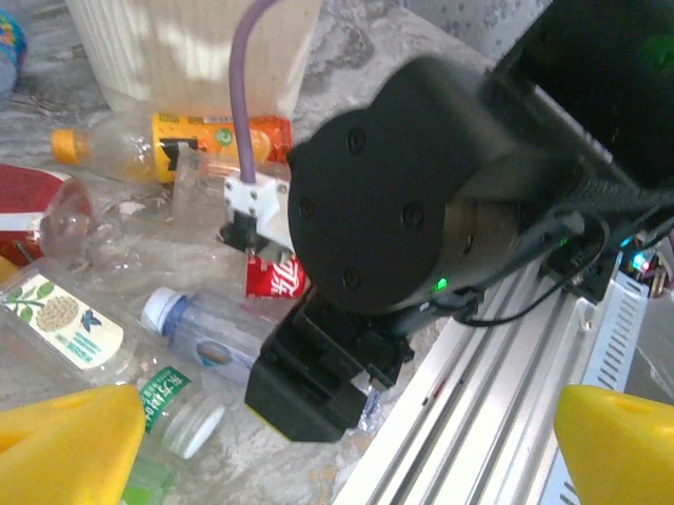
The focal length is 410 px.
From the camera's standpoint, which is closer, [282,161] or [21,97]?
[282,161]

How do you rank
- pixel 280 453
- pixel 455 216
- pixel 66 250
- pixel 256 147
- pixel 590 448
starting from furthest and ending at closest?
pixel 256 147 → pixel 66 250 → pixel 280 453 → pixel 455 216 → pixel 590 448

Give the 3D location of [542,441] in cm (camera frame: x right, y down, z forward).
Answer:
(16.9, 15.9, 34.5)

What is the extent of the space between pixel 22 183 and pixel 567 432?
1.165ft

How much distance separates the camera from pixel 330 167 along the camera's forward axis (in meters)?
0.118

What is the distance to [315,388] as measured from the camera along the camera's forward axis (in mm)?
199

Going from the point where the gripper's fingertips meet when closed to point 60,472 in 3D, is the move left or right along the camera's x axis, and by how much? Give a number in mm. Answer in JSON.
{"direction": "left", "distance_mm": 49}

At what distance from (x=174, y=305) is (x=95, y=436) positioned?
0.231m

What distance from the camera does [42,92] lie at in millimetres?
425

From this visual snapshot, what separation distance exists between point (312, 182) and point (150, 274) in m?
0.272

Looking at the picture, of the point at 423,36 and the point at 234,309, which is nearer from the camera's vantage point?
the point at 234,309

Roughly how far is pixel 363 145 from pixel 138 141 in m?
0.303

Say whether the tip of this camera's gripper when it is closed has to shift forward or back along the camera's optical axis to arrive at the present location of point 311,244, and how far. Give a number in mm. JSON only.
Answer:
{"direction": "forward", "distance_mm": 35}

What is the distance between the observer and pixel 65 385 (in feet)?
0.918

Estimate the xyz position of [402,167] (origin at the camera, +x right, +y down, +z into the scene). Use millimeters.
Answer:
(15, -21, 103)

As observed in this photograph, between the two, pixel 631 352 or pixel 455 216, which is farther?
pixel 631 352

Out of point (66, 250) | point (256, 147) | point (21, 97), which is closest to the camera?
point (66, 250)

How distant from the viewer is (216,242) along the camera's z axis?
376 mm

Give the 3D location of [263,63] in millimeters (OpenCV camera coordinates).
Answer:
(-75, -181, 393)

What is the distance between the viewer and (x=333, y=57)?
0.573 meters

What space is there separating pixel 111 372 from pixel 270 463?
0.410 feet

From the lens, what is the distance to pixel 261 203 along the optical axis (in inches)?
8.20

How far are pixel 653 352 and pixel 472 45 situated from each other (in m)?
0.587

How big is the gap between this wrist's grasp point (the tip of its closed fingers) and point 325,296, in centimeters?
4.2

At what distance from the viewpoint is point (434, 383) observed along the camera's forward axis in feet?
1.158

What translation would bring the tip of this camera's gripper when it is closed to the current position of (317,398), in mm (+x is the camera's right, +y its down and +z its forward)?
(-13, 36, 108)

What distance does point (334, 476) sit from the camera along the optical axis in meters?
0.297
